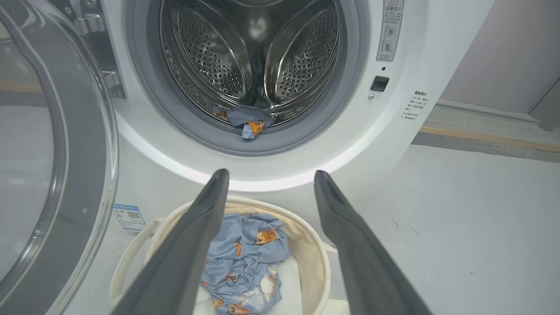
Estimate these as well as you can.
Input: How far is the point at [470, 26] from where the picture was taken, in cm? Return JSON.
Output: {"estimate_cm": 26.4}
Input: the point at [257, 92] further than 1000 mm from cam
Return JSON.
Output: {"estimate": false}
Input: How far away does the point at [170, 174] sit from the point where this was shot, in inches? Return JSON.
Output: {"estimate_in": 16.0}
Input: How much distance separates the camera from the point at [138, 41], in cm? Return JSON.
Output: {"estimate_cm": 27.9}
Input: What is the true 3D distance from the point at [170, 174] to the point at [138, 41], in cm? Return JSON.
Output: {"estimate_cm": 22.9}
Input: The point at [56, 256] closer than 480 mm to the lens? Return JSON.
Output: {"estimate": true}
